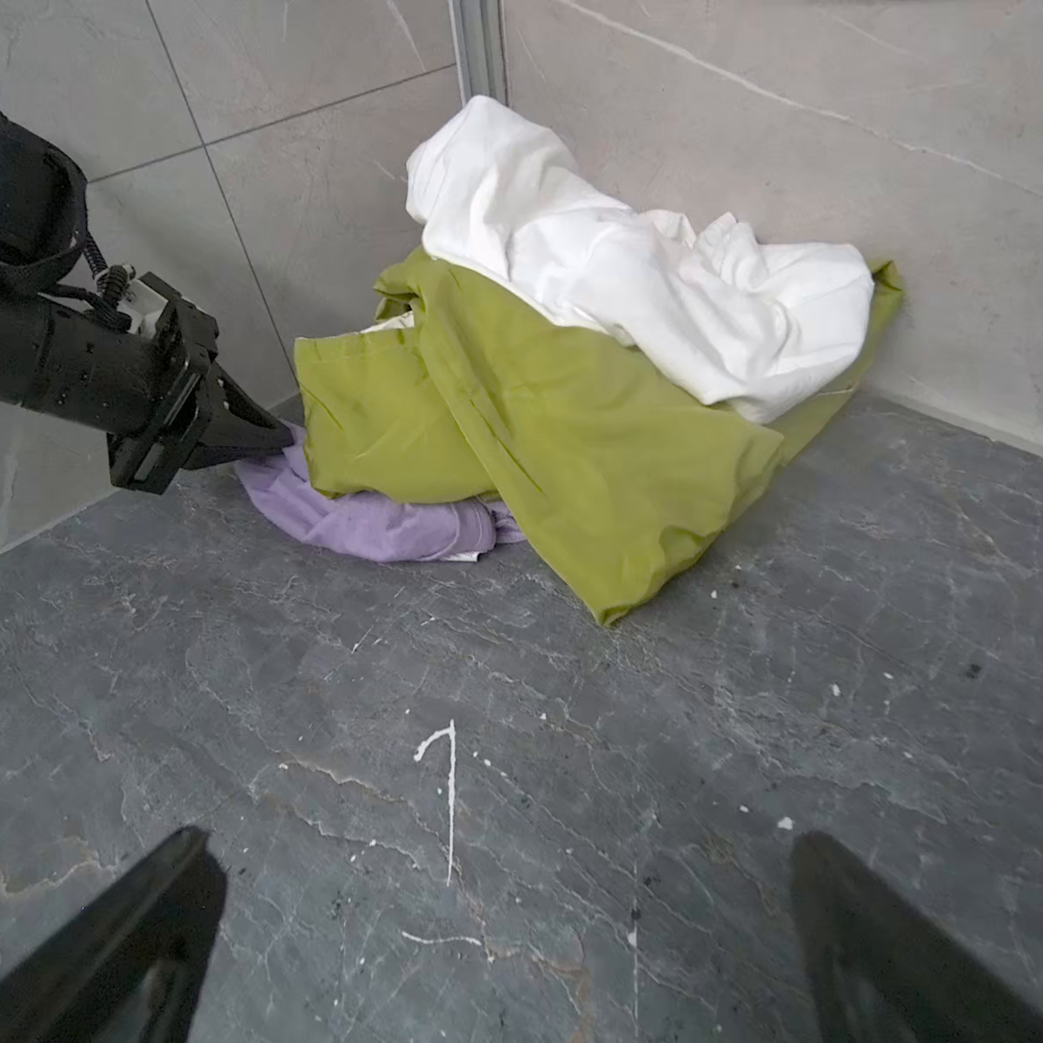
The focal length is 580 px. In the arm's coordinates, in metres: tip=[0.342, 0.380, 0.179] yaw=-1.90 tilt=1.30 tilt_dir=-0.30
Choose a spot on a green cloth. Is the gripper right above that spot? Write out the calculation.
Green cloth: at (489, 400)
Spot straight below the gripper: (551, 1040)
Offset right in the image ≈ -0.012 m
Offset up in the image ≈ 0.249 m
Image right, in the arm's axes = (cos(yaw), sin(yaw)) = (cos(-1.90), sin(-1.90)) = (-0.323, -0.946)
Image up, in the arm's axes = (-sin(yaw), cos(yaw)) = (0.946, -0.323)
Move = offset right × image right + offset up × image up = -0.012 × (-0.323, -0.946) + 0.249 × (0.946, -0.323) = (0.239, -0.069) m
Goal = tip + move = (0.342, 0.380) + (0.239, -0.069) = (0.581, 0.311) m
Distance to move = √(0.239² + (-0.069)²) = 0.249 m
Lined up (within 0.02 m)? 0.249 ≥ 0.02, so no
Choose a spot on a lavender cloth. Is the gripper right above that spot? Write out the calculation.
Lavender cloth: at (368, 527)
Spot straight below the gripper: (551, 1040)
Offset right in the image ≈ -0.094 m
Offset up in the image ≈ 0.227 m
Image right, in the arm's axes = (cos(yaw), sin(yaw)) = (cos(-1.90), sin(-1.90)) = (-0.323, -0.946)
Image up, in the arm's axes = (-sin(yaw), cos(yaw)) = (0.946, -0.323)
Move = offset right × image right + offset up × image up = -0.094 × (-0.323, -0.946) + 0.227 × (0.946, -0.323) = (0.245, 0.016) m
Goal = tip + move = (0.342, 0.380) + (0.245, 0.016) = (0.587, 0.396) m
Distance to move = √(0.245² + 0.016²) = 0.246 m
Lined up (within 0.02 m)? 0.246 ≥ 0.02, so no
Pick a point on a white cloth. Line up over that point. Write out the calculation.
White cloth: at (744, 316)
Spot straight below the gripper: (551, 1040)
Offset right in the image ≈ 0.155 m
Offset up in the image ≈ 0.327 m
Image right, in the arm's axes = (cos(yaw), sin(yaw)) = (cos(-1.90), sin(-1.90)) = (-0.323, -0.946)
Image up, in the arm's axes = (-sin(yaw), cos(yaw)) = (0.946, -0.323)
Move = offset right × image right + offset up × image up = 0.155 × (-0.323, -0.946) + 0.327 × (0.946, -0.323) = (0.259, -0.252) m
Goal = tip + move = (0.342, 0.380) + (0.259, -0.252) = (0.601, 0.128) m
Distance to move = √(0.259² + (-0.252)²) = 0.361 m
Lined up before the move (within 0.02 m)? 0.361 ≥ 0.02, so no
